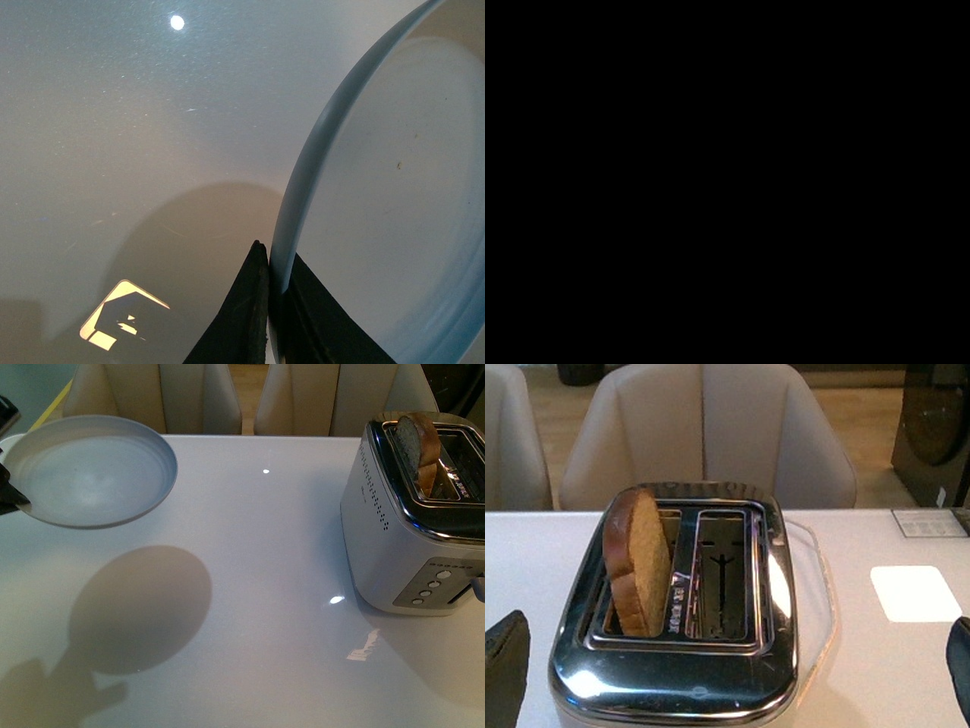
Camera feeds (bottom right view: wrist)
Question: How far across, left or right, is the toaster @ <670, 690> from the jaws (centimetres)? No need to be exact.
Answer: 2 cm left or so.

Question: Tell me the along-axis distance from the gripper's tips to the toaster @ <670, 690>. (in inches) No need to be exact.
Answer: That'd be 5 in.

